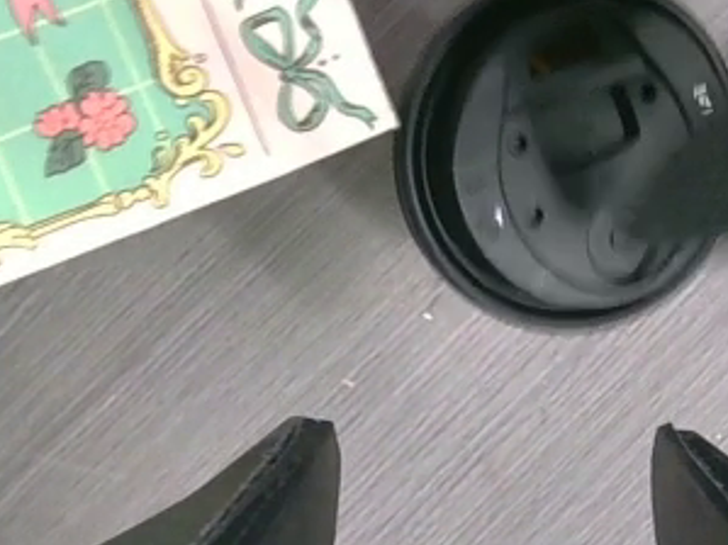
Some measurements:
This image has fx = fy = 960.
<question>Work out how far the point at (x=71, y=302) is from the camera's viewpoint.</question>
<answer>311 millimetres.</answer>
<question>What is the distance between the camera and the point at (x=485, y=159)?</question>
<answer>218 millimetres.</answer>
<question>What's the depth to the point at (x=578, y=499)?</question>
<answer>346 millimetres.</answer>
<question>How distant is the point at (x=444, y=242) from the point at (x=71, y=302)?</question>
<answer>138 millimetres.</answer>
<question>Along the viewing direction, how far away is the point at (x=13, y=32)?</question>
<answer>197 millimetres.</answer>
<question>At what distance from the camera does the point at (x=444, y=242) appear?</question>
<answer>226 millimetres.</answer>
